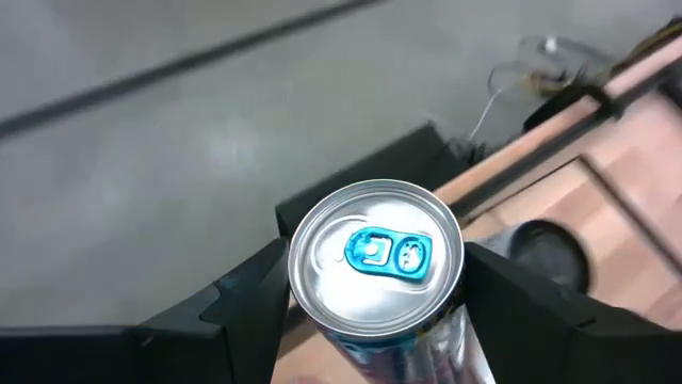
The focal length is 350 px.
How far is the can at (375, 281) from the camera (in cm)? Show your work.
True span ≈ 4.5 cm
Edges: (290, 281), (460, 281)
Span in the image = 460 - 290 = 170 px
Depth = focal length · true span / span in the image = 350 · 4.5 / 170 = 9.3 cm
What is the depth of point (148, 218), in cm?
118.6
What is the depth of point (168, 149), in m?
1.279
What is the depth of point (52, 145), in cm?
123.3
